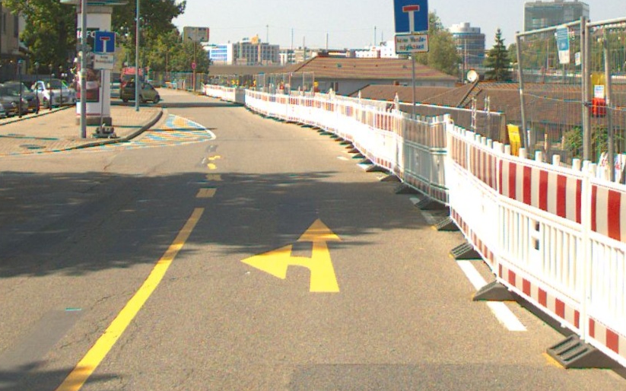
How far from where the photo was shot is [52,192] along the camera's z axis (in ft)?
61.1

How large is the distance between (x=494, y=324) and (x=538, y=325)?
33 centimetres

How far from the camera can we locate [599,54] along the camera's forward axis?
9.16 m

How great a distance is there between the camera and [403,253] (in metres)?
11.6

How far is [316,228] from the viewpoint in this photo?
13.7 meters

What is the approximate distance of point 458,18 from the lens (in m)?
20.8

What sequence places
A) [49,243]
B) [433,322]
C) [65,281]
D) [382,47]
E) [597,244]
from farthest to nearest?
[382,47] > [49,243] > [65,281] > [433,322] > [597,244]

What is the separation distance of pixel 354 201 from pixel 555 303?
8579 mm

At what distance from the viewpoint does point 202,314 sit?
874cm

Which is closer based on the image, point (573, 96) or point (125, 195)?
point (573, 96)

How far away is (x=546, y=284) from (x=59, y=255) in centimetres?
554

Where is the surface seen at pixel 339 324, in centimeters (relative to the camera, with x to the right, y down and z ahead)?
(18, 82, 831)

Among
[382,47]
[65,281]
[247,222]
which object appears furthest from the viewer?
[382,47]

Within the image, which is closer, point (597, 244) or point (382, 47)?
point (597, 244)

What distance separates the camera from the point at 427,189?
16.2 m

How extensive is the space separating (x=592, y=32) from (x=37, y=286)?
4.85 meters

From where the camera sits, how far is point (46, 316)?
8.80m

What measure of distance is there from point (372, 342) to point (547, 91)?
4506mm

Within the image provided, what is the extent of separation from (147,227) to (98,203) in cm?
296

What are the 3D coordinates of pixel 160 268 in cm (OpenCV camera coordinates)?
(-135, 61, 1096)

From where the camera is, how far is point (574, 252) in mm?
7566

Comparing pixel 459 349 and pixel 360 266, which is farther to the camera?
pixel 360 266

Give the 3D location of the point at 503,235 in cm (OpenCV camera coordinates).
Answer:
(144, 29, 934)
